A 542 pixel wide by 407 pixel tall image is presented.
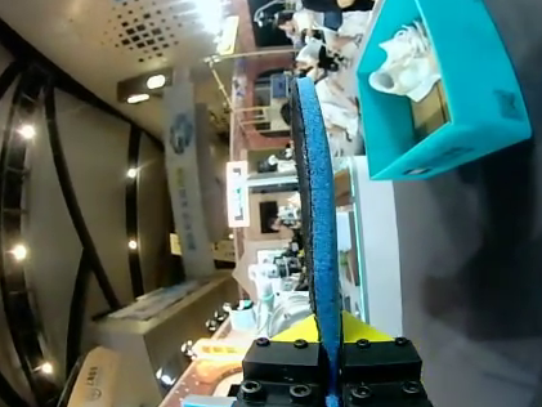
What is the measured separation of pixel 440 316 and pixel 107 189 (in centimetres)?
686.6

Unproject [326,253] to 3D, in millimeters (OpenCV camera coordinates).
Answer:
(17, 15, 82)

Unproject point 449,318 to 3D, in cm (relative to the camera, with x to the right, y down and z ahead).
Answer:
(37.9, 25.6, 45.7)

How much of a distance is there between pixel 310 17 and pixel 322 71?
4.227 ft

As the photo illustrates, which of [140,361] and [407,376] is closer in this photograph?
[407,376]

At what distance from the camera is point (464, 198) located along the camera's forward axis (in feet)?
1.346

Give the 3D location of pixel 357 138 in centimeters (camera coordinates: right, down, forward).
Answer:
(69.4, -54.4, 210.8)

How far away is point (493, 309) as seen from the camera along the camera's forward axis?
310 mm

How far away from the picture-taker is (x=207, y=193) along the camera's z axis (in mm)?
6976

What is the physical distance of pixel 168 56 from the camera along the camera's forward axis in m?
5.481

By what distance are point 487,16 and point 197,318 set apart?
22.398ft

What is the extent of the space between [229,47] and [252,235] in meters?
4.603

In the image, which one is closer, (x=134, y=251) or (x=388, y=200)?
(x=388, y=200)

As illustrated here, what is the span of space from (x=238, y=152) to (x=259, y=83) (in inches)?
72.38

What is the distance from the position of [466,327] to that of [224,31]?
6471 mm

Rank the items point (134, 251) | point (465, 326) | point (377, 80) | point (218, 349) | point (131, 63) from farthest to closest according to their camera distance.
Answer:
point (134, 251), point (131, 63), point (218, 349), point (377, 80), point (465, 326)

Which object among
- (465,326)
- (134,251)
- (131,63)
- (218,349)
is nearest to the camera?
(465,326)

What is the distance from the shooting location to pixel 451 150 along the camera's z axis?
1.029 feet

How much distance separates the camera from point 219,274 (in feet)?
24.131

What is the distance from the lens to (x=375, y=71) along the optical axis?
1.699ft

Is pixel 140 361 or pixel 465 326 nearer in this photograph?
pixel 465 326

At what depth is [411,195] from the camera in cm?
66.6

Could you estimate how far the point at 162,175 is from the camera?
7.305 meters
